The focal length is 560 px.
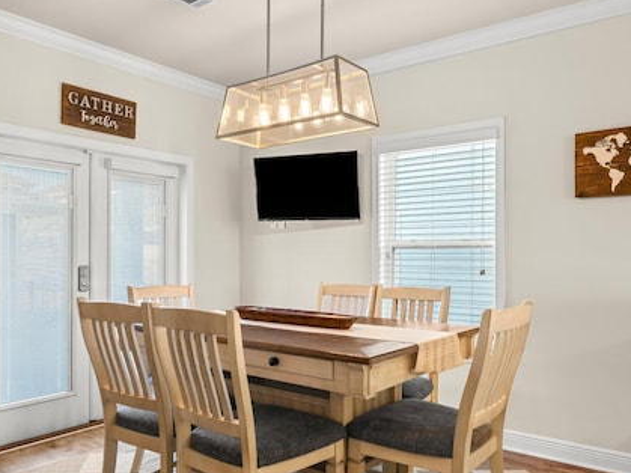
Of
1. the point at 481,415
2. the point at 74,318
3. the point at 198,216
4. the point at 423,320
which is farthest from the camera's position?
the point at 198,216

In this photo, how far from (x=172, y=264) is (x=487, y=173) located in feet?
8.08

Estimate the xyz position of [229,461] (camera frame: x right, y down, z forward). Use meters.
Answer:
(-0.28, 0.74, 1.82)

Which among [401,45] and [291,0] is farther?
[401,45]

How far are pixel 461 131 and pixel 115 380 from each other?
262cm

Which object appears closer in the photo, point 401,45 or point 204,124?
point 401,45

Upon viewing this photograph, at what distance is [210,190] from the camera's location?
4.64m

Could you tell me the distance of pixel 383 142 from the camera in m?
4.03

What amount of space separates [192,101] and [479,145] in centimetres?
229

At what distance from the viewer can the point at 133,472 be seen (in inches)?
115

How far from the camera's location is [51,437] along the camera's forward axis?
3577mm

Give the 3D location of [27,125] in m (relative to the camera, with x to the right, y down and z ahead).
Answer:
(-1.78, -0.68, 3.48)

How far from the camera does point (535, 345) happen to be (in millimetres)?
3337

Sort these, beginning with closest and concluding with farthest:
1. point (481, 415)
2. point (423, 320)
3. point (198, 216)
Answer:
point (481, 415), point (423, 320), point (198, 216)

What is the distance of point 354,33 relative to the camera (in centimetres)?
363

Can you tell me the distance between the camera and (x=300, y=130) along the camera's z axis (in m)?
2.78

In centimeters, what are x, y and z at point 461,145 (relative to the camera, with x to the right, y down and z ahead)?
(97, -60, 369)

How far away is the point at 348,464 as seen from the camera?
211cm

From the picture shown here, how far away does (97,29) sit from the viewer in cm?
357

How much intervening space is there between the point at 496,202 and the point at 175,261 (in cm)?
247

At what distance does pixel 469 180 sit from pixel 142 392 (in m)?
2.48

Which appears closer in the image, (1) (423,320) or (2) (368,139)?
(1) (423,320)

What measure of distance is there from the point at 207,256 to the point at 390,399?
2536mm
